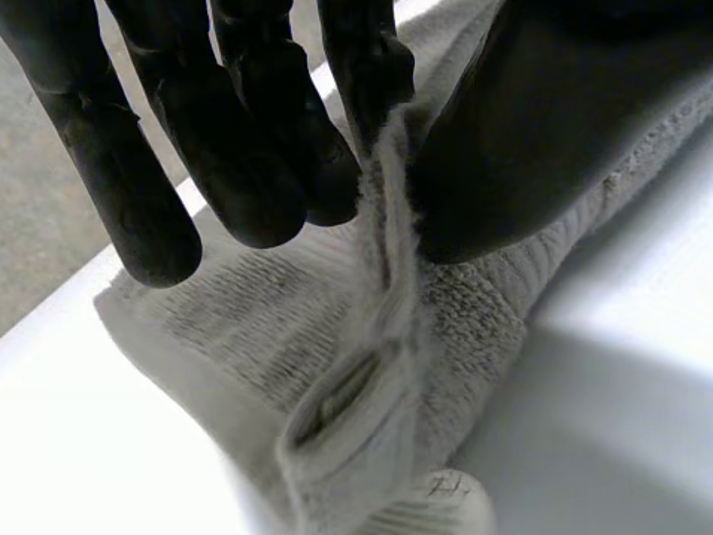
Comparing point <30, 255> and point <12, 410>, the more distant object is point <30, 255>.
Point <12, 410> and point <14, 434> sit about 1.5 inches from each other.
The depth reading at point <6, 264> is 22.0 inches.
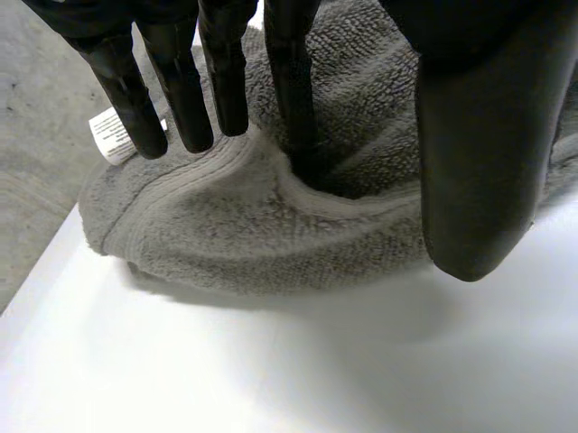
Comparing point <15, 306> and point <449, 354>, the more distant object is point <15, 306>.
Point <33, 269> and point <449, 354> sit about 23.1 inches from each other.
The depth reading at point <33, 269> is 21.0 inches.
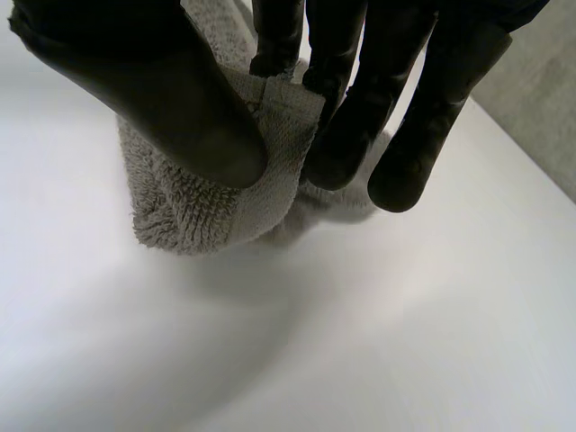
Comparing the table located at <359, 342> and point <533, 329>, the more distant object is point <533, 329>.
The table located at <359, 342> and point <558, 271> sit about 12.4 inches from each other.
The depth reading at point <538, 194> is 21.1 inches.
